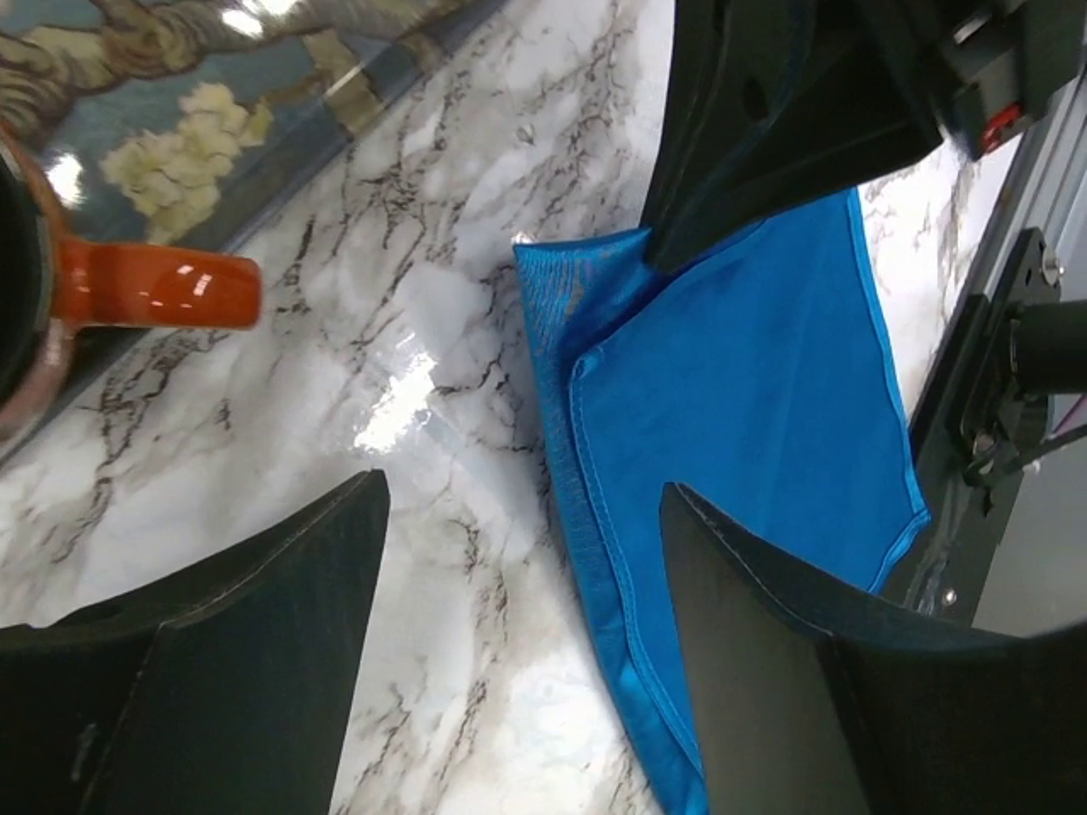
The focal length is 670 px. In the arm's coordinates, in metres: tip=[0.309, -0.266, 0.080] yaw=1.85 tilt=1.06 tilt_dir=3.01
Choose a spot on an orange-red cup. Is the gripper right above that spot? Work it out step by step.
Orange-red cup: at (65, 284)
Going straight down, the gripper lands at: (406, 487)
Offset right in the image: about -0.084 m
Offset up in the image: about 0.037 m
Image right, in the arm's axes = (cos(yaw), sin(yaw)) = (cos(1.85), sin(1.85)) = (-0.276, 0.961)
Image up, in the arm's axes = (-sin(yaw), cos(yaw)) = (-0.961, -0.276)
Move = offset right * image right + offset up * image up = -0.084 * (-0.276, 0.961) + 0.037 * (-0.961, -0.276) = (-0.012, -0.091) m
New position = tip + move = (0.309, -0.266) + (-0.012, -0.091) = (0.297, -0.357) m
Distance to move = sqrt((-0.012)^2 + (-0.091)^2) = 0.092 m
Lined up (within 0.02 m)? 0.092 >= 0.02, so no
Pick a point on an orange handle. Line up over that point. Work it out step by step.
Orange handle: at (111, 284)
Going straight down, the gripper lands at: (406, 487)
Offset right in the image: about -0.078 m
Offset up in the image: about 0.038 m
Image right, in the arm's axes = (cos(yaw), sin(yaw)) = (cos(1.85), sin(1.85)) = (-0.276, 0.961)
Image up, in the arm's axes = (-sin(yaw), cos(yaw)) = (-0.961, -0.276)
Move = offset right * image right + offset up * image up = -0.078 * (-0.276, 0.961) + 0.038 * (-0.961, -0.276) = (-0.015, -0.085) m
New position = tip + move = (0.309, -0.266) + (-0.015, -0.085) = (0.294, -0.351) m
Distance to move = sqrt((-0.015)^2 + (-0.085)^2) = 0.086 m
Lined up already (within 0.02 m)? 0.086 >= 0.02, so no
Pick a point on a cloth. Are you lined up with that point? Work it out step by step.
Cloth: at (734, 377)
Going straight down, the gripper lands at: (406, 487)
Offset right in the image: about 0.147 m
Offset up in the image: about 0.042 m
Image right, in the arm's axes = (cos(yaw), sin(yaw)) = (cos(1.85), sin(1.85)) = (-0.276, 0.961)
Image up, in the arm's axes = (-sin(yaw), cos(yaw)) = (-0.961, -0.276)
Move = offset right * image right + offset up * image up = 0.147 * (-0.276, 0.961) + 0.042 * (-0.961, -0.276) = (-0.081, 0.130) m
New position = tip + move = (0.309, -0.266) + (-0.081, 0.130) = (0.228, -0.136) m
Distance to move = sqrt((-0.081)^2 + 0.130^2) = 0.153 m
Lined up (within 0.02 m)? 0.153 >= 0.02, so no
